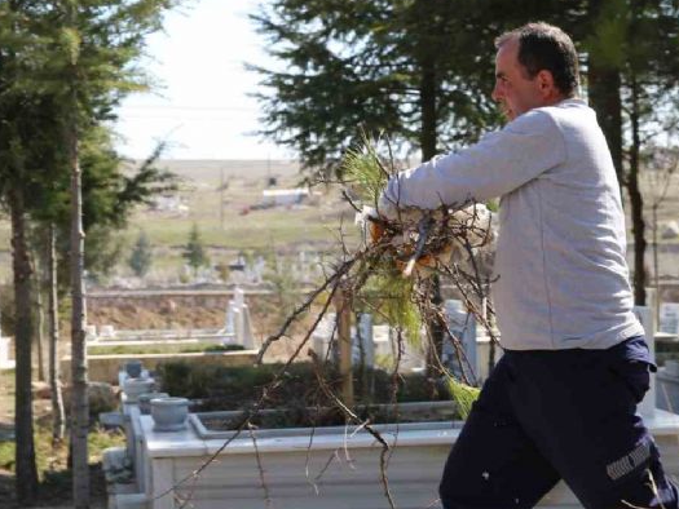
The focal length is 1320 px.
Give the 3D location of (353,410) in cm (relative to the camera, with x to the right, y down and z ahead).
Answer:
(9, 104, 884)

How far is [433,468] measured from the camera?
798 centimetres

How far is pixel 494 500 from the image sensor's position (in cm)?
409

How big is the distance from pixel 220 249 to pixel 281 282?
42.1m

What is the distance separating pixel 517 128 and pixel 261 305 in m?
33.1

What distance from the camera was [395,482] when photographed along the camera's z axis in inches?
313

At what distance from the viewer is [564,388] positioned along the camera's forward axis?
12.6 ft

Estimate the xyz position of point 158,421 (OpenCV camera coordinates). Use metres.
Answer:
(-1.16, 1.07, 8.45)

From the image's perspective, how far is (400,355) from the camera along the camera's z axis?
466cm

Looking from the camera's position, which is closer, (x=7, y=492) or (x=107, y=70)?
(x=107, y=70)

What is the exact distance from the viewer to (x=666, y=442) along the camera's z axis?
8288 mm

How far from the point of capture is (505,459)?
4081 millimetres

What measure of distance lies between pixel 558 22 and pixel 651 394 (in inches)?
268

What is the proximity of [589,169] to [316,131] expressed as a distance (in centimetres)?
1430

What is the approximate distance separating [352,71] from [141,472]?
977 cm

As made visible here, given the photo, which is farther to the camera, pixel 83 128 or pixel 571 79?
pixel 83 128

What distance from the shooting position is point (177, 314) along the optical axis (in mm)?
43360

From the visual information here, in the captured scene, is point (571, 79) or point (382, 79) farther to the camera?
point (382, 79)

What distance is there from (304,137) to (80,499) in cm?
1069

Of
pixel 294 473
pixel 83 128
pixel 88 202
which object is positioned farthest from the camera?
pixel 88 202

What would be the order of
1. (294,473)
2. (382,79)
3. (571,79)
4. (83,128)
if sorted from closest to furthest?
(571,79) → (294,473) → (83,128) → (382,79)

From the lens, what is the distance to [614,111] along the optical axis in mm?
14888

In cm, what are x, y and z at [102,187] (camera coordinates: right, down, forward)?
(-252, -71, 1393)
